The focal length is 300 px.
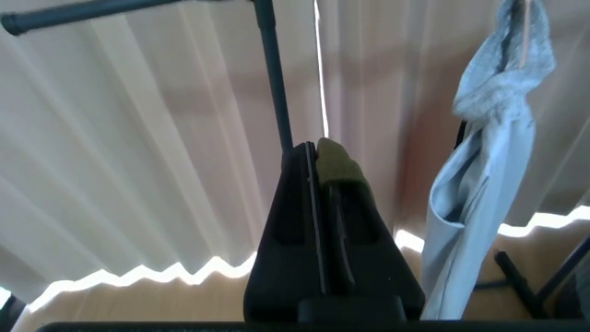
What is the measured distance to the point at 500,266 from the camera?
1124 millimetres

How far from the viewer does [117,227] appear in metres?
1.001

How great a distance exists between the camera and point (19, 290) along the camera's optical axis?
123.1 centimetres

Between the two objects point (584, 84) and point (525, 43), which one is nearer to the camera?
point (525, 43)

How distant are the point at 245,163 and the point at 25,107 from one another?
52.9 cm

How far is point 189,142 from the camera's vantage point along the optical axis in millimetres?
787

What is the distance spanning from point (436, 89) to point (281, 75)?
481 millimetres

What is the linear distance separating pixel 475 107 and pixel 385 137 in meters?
0.467

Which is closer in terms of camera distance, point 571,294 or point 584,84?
point 584,84

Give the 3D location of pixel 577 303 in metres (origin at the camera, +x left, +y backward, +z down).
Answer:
(-0.900, -0.939, 0.432)

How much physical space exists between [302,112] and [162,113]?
1.117 ft

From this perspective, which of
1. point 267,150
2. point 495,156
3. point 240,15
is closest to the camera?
point 495,156

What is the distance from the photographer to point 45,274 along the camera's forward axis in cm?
119.8

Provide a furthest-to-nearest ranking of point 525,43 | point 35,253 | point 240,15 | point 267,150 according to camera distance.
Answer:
point 35,253 > point 267,150 > point 240,15 > point 525,43

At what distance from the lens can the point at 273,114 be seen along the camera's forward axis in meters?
0.746

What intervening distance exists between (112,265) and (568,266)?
159.2 cm

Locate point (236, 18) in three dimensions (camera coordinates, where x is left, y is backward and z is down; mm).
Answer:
(108, -590, -290)

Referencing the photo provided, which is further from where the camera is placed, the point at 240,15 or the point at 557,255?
the point at 557,255

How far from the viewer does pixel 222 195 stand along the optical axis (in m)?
0.923

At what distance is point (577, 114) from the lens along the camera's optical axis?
784mm

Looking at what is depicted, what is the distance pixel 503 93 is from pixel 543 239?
3.816ft

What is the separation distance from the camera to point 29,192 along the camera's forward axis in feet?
2.880

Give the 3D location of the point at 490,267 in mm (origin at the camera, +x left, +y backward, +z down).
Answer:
(-756, -1128, 384)
